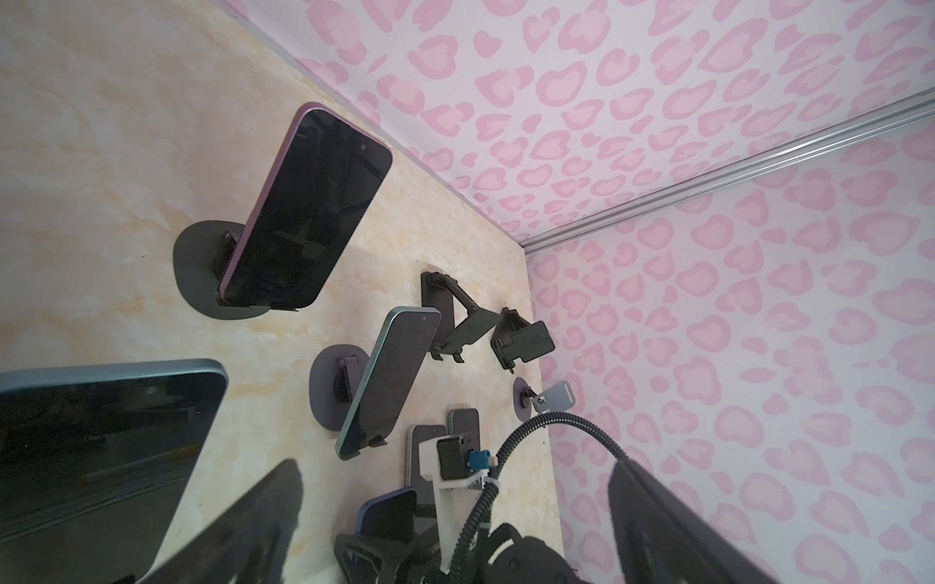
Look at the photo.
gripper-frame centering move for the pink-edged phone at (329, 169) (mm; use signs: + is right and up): (-79, 59)
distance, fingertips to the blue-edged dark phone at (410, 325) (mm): 205
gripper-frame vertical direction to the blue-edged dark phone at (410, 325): down
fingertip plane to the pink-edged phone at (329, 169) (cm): 16.4
